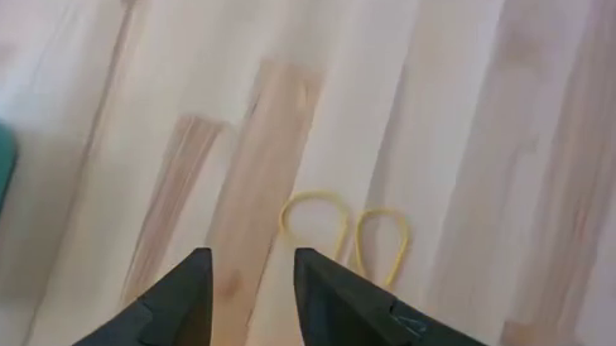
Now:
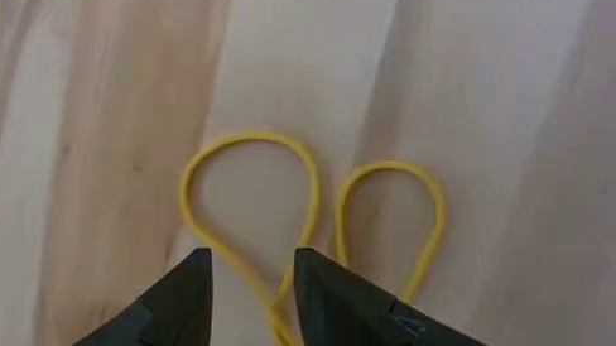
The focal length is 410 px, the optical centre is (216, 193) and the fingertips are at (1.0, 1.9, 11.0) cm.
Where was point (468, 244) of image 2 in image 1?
[421, 252]
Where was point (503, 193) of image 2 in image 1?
[436, 227]
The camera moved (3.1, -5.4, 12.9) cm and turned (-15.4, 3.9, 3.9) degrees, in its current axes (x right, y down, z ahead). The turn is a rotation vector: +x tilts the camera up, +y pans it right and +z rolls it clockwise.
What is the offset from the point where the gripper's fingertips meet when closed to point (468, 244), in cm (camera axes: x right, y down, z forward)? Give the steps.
Same point in image 1: (421, 252)
Lens distortion: small
With the camera's turn undone = (421, 252) rotated by (15.4, -3.9, -3.9) degrees = (387, 128)
Parallax in y = 128 - 244 = -116 px
Pixels from centre = 128 - 193 = -65 px
Depth = (focal length · move down - pixels from centre · move ahead) / parallax = (410 · (-5.4) - (-65) · 12.9) / (-116) = (-2214 - (-838.5)) / (-116) = -1375.5 / (-116) = 11.9 cm
Right of the camera = (x - centre x) · depth / focal length = (468 - 216) · 11.9 / 410 = 7.3 cm
Down from the camera = (y - centre y) · depth / focal length = (244 - 193) · 11.9 / 410 = 1.5 cm
From the fingertips = (right, down, depth) - fingertips = (7.3, 1.5, 11.9) - (1.0, 1.9, 11.0) = (6.3, -0.4, 0.9) cm
Between the fingers? no
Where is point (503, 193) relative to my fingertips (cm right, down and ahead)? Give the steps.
Same point in image 1: (436, 227)
Lens distortion: small
With the camera's turn undone = (436, 227) rotated by (15.4, -3.9, -3.9) degrees = (403, 103)
Parallax in x = 403 - 503 = -100 px
Pixels from centre = 403 - 216 = 187 px
Depth = (focal length · move right - pixels from centre · move ahead) / parallax = (410 · 3.1 - 187 · 12.9) / (-100) = (1271 - 2412.3) / (-100) = -1141.3 / (-100) = 11.4 cm
Right of the camera = (x - centre x) · depth / focal length = (503 - 216) · 11.4 / 410 = 8.0 cm
Down from the camera = (y - centre y) · depth / focal length = (193 - 193) · 11.4 / 410 = 0.0 cm
From the fingertips = (right, down, depth) - fingertips = (8.0, 0.0, 11.4) - (1.0, 1.9, 11.0) = (7.0, -1.9, 0.4) cm
Between the fingers? no
